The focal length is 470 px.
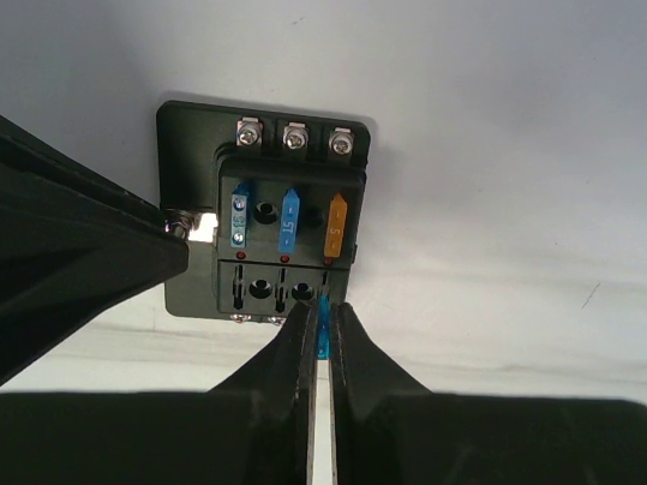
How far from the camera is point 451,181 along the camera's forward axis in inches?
6.94

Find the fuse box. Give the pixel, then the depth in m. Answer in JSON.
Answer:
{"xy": [264, 233], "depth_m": 0.158}

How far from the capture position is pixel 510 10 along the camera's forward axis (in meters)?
0.148

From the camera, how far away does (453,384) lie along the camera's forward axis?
0.227 metres

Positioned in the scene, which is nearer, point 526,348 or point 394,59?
point 394,59

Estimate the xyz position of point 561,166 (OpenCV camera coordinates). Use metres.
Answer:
(0.089, -0.029, 0.175)

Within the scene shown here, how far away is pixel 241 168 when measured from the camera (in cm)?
15.0

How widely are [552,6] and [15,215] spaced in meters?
0.163

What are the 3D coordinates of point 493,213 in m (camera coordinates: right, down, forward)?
(0.067, -0.011, 0.183)

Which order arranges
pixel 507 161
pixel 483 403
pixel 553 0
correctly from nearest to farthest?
pixel 483 403 < pixel 553 0 < pixel 507 161

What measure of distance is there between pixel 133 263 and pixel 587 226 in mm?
171

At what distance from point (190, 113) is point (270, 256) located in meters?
0.054

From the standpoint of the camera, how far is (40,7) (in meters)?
0.143

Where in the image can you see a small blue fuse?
(324, 331)

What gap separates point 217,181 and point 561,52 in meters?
0.120

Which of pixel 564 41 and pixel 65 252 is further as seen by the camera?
pixel 564 41

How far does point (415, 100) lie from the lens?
0.528 ft

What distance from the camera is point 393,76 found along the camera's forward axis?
0.157 metres

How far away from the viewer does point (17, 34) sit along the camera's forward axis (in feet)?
0.480
